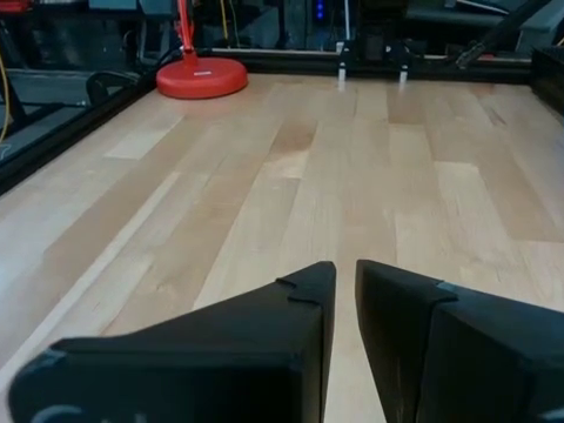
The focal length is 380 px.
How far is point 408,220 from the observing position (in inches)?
13.36

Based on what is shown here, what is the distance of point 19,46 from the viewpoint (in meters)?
3.06

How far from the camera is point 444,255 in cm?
30.0

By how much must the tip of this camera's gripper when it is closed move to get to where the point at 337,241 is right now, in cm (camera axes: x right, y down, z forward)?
(2.9, 0.5, 21.1)

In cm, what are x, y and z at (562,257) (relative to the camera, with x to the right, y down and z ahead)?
(22.9, 3.8, 29.1)

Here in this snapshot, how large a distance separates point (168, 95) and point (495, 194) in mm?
490

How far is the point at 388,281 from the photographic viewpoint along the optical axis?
8.1 cm

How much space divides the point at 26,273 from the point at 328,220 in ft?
0.80

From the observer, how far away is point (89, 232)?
34.3 cm

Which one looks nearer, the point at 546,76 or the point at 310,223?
the point at 310,223

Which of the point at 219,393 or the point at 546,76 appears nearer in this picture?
the point at 219,393

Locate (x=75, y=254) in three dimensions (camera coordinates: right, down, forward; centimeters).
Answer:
(-16.6, 3.5, 31.9)

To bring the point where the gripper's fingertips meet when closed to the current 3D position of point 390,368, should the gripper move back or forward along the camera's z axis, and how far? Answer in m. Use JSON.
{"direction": "back", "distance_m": 0.036}

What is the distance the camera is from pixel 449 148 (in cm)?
44.7

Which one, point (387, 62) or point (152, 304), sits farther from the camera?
point (387, 62)

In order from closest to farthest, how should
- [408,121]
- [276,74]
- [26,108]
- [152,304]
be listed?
[152,304] → [408,121] → [276,74] → [26,108]

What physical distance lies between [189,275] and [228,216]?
0.08 m

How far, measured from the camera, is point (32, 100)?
270.6 centimetres

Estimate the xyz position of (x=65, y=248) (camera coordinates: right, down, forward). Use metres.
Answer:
(-0.179, 0.031, 0.326)

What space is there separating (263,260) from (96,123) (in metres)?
0.35

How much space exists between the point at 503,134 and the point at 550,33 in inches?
16.16

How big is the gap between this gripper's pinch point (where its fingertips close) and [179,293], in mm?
200

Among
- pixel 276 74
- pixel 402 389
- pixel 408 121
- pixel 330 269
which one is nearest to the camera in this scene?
pixel 402 389

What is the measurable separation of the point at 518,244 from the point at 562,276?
0.04 m

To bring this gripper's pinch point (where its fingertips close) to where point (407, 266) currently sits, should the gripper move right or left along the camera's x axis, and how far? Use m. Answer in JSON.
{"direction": "right", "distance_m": 0.080}

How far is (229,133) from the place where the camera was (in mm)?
496

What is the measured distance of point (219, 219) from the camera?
0.35m
